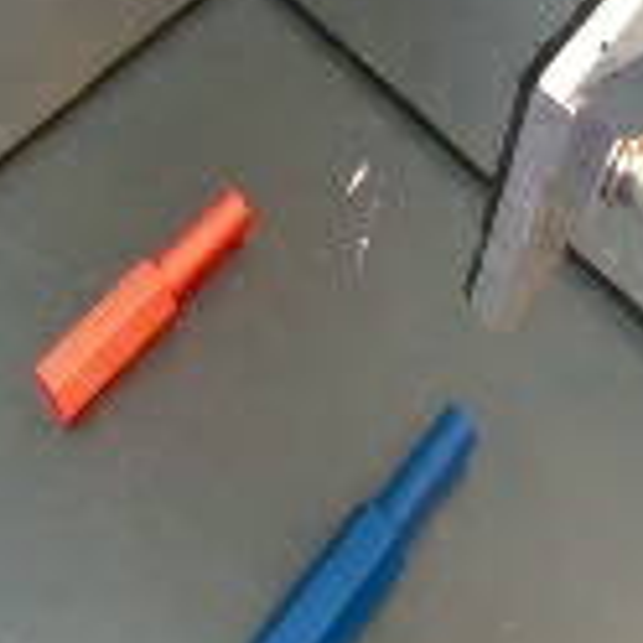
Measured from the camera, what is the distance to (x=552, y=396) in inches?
12.97

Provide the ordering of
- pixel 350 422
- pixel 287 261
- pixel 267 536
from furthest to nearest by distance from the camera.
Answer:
pixel 287 261, pixel 350 422, pixel 267 536

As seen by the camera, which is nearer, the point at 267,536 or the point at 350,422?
the point at 267,536

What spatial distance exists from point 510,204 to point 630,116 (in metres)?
0.021

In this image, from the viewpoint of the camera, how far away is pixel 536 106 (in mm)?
112

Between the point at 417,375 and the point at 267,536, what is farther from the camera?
the point at 417,375

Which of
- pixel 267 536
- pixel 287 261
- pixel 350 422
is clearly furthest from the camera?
pixel 287 261

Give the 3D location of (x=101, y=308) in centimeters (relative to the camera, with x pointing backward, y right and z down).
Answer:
(-31.0, -8.5, -0.4)

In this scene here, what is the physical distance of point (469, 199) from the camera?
0.369 meters

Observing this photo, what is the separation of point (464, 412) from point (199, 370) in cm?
10.5

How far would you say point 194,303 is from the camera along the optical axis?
338 millimetres

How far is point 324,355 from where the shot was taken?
33.1 centimetres

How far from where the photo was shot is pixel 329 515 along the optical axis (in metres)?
0.302

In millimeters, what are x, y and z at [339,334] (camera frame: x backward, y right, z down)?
(-335, 7, 4)

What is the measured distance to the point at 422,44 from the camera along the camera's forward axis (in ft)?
1.248

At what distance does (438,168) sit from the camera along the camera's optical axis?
1.235 ft

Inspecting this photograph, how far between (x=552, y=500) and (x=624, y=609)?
0.119 ft

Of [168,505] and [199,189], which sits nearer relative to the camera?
[168,505]

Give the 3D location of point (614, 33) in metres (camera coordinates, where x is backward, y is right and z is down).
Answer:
(-0.111, 0.040, -0.029)

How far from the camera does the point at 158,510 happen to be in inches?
11.76

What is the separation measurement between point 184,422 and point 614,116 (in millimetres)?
231

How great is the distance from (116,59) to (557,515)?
25.2 cm

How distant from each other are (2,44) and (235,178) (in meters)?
0.115
